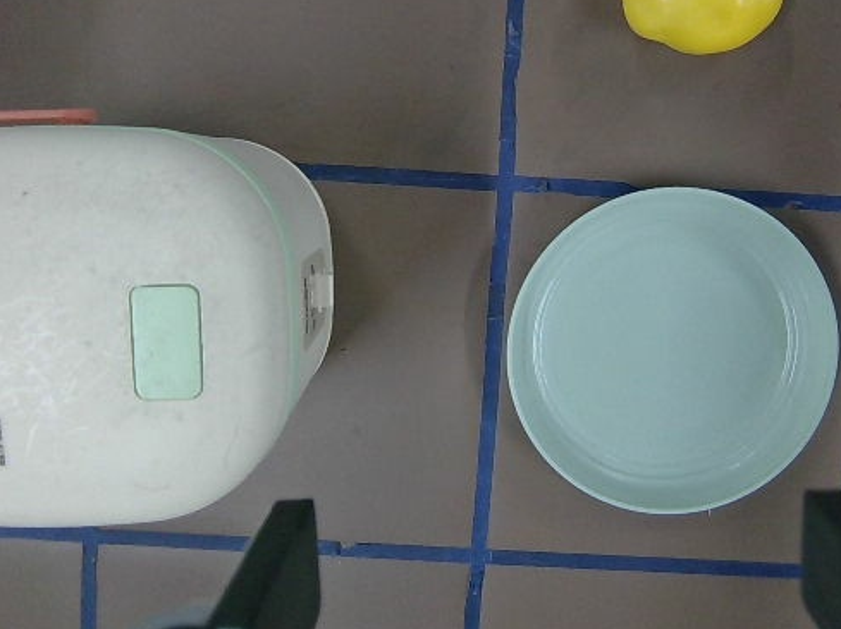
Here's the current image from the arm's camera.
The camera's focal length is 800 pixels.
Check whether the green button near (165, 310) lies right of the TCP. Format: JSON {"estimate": false}
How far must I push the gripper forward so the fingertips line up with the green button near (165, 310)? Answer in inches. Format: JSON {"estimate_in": 5.8}
